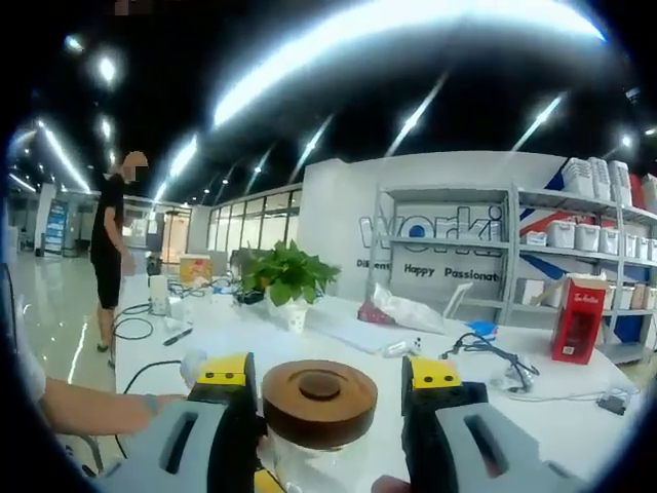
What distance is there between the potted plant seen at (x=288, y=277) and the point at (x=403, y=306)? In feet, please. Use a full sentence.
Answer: The point at (x=403, y=306) lies at a distance from the potted plant seen at (x=288, y=277) of about 1.5 feet.
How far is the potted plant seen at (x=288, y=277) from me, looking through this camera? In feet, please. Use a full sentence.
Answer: The scene depth at the potted plant seen at (x=288, y=277) is 2.6 feet.
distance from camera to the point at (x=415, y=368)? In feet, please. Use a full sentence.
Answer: The estimated depth of the point at (x=415, y=368) from the camera is 0.3 feet.
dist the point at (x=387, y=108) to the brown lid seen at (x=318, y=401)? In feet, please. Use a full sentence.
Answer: The direct distance between the point at (x=387, y=108) and the brown lid seen at (x=318, y=401) works out to 9.8 feet.
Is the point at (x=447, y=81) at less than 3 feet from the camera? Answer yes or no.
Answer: No.
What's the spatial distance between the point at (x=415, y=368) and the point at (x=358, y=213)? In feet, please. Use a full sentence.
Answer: The straight-line distance between the point at (x=415, y=368) and the point at (x=358, y=213) is 10.7 feet.
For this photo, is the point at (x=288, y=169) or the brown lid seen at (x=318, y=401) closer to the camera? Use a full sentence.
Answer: For the point at (x=288, y=169) versus the brown lid seen at (x=318, y=401), closer to the camera is the brown lid seen at (x=318, y=401).
